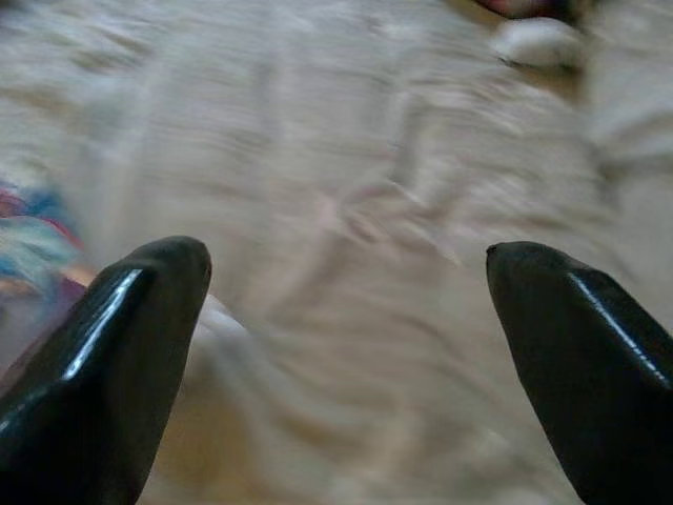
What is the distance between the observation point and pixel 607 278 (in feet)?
0.238

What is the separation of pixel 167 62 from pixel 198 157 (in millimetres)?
171

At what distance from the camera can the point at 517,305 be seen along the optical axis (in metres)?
0.090

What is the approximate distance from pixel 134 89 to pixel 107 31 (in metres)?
0.131

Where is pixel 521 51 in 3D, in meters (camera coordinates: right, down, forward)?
(0.251, -0.271, 0.561)

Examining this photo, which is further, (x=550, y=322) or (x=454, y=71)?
(x=454, y=71)

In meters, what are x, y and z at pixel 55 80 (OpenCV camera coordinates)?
(-0.284, -0.174, 0.423)

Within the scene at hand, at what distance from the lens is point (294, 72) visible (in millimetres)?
496

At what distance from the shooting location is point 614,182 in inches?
15.82

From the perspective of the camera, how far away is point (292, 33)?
1.815ft

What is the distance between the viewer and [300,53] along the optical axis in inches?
20.69

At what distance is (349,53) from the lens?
542 mm

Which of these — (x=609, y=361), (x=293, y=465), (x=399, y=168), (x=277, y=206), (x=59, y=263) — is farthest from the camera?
(x=399, y=168)

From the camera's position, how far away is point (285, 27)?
0.558 metres

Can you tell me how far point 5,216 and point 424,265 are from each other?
0.312 meters

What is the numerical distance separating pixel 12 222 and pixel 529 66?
0.610 metres

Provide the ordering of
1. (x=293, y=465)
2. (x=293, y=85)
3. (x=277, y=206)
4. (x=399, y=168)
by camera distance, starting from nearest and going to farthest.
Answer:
(x=293, y=465) < (x=277, y=206) < (x=399, y=168) < (x=293, y=85)

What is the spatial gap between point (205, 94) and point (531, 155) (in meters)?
0.360

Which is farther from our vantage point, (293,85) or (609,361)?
(293,85)

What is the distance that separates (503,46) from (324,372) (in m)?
0.536

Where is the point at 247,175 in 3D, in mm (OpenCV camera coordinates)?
(-79, -69, 378)

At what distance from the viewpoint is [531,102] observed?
527 millimetres

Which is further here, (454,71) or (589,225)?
(454,71)
